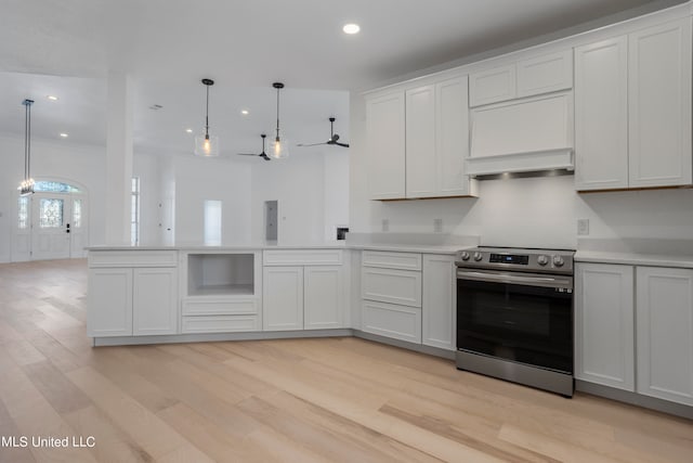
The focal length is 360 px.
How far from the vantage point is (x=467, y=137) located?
10.0 feet

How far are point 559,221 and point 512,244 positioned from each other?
0.40 m

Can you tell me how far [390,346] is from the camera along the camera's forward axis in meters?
3.44

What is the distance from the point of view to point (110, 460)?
1.71 m

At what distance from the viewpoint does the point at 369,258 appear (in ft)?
11.5

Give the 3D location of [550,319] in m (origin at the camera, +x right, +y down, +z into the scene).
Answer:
(1.38, 0.59, 2.46)

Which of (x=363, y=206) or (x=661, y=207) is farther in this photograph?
(x=363, y=206)

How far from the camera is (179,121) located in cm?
721

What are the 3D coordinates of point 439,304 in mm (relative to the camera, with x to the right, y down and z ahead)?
(782, 613, 3062)

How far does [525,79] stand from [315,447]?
113 inches

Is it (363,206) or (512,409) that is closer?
(512,409)

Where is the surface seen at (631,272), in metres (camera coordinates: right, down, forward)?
(1.77, 0.26, 2.25)

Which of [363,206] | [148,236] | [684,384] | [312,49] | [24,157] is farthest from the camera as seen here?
[148,236]

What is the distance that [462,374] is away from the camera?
9.11 ft

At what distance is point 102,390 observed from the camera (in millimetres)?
2418

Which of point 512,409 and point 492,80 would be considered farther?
point 492,80

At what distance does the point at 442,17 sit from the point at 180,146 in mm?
8560

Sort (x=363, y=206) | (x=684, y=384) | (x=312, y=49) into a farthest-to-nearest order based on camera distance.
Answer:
1. (x=363, y=206)
2. (x=312, y=49)
3. (x=684, y=384)

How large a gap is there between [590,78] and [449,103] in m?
1.01

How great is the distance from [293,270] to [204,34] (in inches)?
87.0

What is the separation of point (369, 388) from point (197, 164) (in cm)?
1002

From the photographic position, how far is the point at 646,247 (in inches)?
101

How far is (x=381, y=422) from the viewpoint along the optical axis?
207 centimetres
